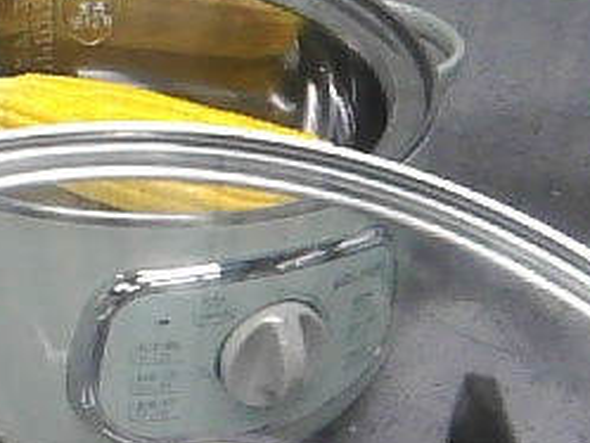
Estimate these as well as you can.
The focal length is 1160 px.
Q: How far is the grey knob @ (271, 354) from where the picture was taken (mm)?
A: 369 millimeters
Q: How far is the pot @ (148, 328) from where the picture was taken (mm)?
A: 355 millimeters
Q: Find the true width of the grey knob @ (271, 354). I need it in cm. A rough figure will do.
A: 4 centimeters
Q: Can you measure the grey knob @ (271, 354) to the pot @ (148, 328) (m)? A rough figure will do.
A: 0.04 meters
